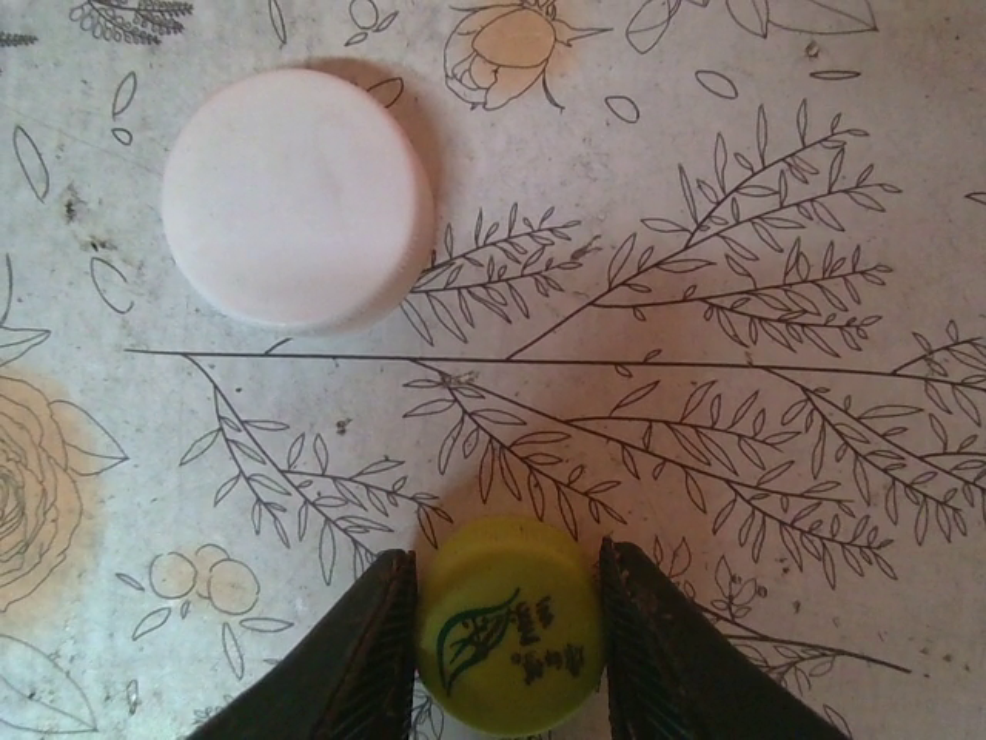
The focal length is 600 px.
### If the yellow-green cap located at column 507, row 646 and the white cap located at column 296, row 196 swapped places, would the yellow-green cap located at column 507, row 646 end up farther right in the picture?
no

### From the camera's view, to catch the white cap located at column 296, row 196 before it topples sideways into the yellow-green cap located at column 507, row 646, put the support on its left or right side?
right

